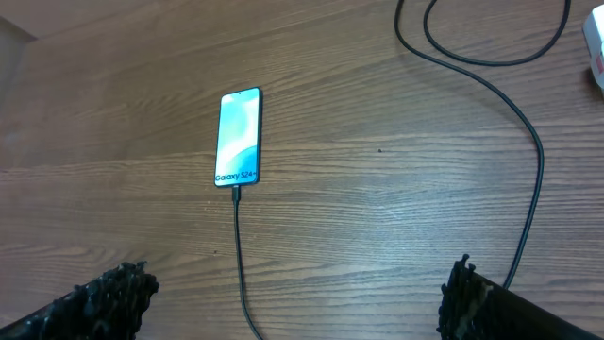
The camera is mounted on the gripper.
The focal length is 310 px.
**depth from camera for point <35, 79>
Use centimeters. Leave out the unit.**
77.5

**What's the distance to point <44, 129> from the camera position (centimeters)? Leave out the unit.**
69.6

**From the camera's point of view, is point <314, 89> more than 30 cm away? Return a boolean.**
true

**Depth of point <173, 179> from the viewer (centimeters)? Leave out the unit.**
50.9

